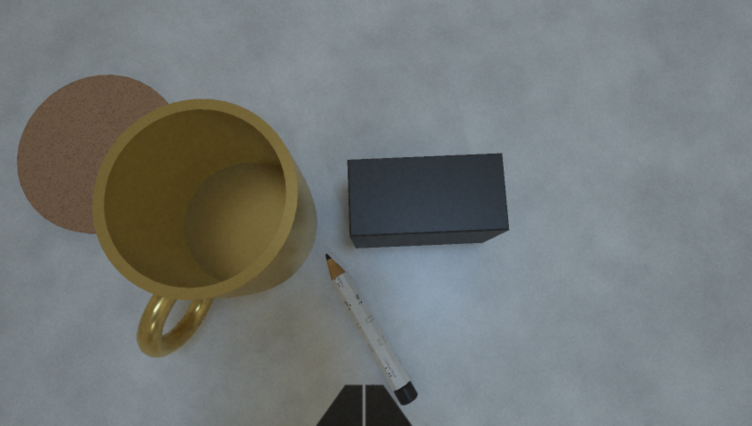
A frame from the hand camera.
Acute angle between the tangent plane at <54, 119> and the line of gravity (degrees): 90
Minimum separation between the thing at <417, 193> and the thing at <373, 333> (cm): 1.3
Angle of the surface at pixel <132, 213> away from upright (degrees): 0
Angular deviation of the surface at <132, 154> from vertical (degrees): 0
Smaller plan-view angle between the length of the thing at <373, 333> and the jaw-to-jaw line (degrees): 59
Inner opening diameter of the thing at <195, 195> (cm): 7.6
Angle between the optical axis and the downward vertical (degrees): 10
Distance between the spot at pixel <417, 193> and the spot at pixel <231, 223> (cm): 11.5
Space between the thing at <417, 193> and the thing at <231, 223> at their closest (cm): 2.0
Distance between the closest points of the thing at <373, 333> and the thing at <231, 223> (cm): 0.9
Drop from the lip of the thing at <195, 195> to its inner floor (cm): 7.5
